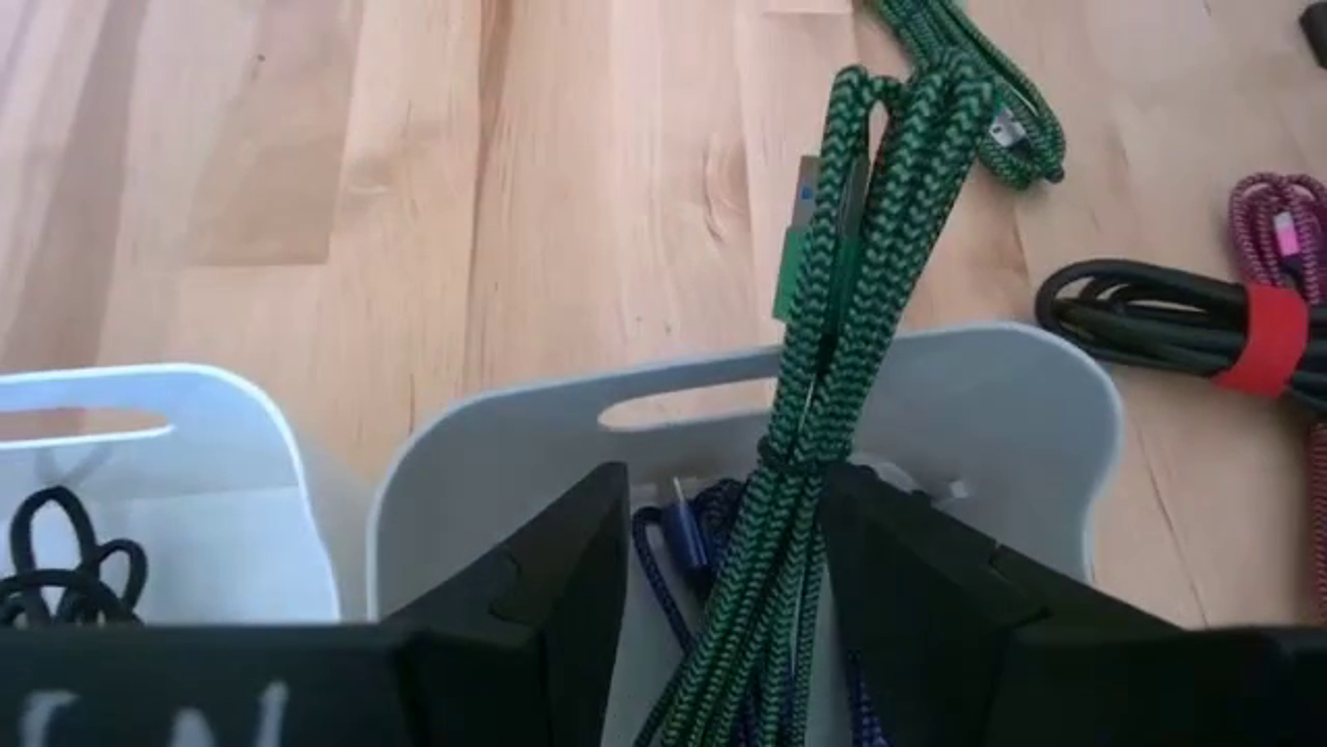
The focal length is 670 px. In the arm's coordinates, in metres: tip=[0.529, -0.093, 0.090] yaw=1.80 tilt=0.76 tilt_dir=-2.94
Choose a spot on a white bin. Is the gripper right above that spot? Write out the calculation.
White bin: pixel (204, 486)
Where the gripper would land: (700, 562)
Offset right in the image ≈ -0.134 m
Offset up in the image ≈ 0.018 m
Image right, in the arm's axes = (cos(yaw), sin(yaw)) = (cos(1.80), sin(1.80)) = (-0.227, 0.974)
Image up, in the arm's axes = (-sin(yaw), cos(yaw)) = (-0.974, -0.227)
Move = offset right × image right + offset up × image up = -0.134 × (-0.227, 0.974) + 0.018 × (-0.974, -0.227) = (0.013, -0.135) m
Target = tip + move = (0.529, -0.093) + (0.013, -0.135) = (0.542, -0.228) m
Distance to move = √(0.013² + (-0.135)²) = 0.136 m
Lined up (within 0.02 m)? 0.136 ≥ 0.02, so no
